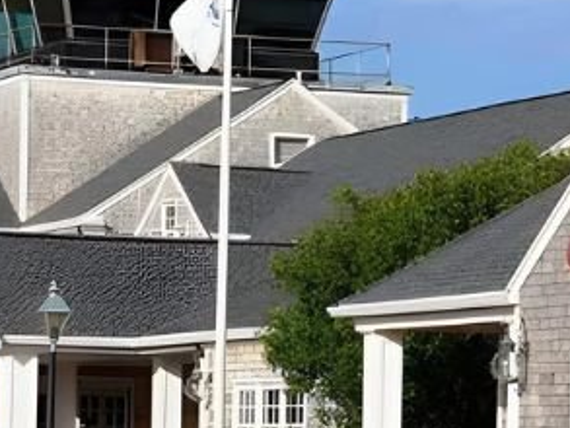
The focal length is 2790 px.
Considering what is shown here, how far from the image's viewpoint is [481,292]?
105 ft

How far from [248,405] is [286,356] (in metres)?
3.60

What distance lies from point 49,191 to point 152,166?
194 inches

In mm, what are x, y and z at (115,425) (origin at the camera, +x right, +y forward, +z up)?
(-2970, 49001, -3710)

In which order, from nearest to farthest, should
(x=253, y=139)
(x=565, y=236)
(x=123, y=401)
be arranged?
(x=565, y=236), (x=123, y=401), (x=253, y=139)

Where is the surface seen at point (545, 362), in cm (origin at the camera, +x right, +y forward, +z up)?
(289, 3124, -165)

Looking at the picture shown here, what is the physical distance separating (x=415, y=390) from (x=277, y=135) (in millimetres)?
24208

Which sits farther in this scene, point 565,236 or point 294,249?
point 294,249

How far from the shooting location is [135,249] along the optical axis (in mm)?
46184

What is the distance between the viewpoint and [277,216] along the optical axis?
53.5 m

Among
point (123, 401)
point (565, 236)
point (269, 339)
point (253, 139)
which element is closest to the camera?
point (565, 236)

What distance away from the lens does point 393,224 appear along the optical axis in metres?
39.4

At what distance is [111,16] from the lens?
65.3 meters

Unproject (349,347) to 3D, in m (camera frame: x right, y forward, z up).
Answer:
(0.86, 37.46, -1.78)

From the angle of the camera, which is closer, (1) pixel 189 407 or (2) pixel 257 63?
(1) pixel 189 407

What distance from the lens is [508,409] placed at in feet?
106

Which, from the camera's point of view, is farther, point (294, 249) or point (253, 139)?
point (253, 139)

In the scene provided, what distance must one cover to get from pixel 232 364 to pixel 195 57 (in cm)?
598

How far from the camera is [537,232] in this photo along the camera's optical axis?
32115 millimetres

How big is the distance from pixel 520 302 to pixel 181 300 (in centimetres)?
1425

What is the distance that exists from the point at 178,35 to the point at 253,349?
219 inches

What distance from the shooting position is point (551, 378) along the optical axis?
102 feet

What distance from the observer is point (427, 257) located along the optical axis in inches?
1393
